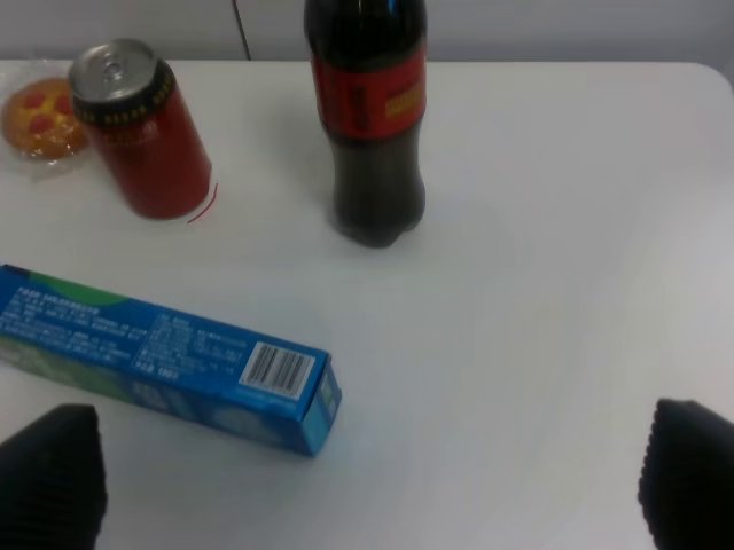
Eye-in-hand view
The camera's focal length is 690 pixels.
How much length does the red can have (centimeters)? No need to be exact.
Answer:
12 centimetres
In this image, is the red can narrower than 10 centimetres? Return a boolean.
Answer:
true
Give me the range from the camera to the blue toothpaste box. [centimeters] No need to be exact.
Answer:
37 centimetres
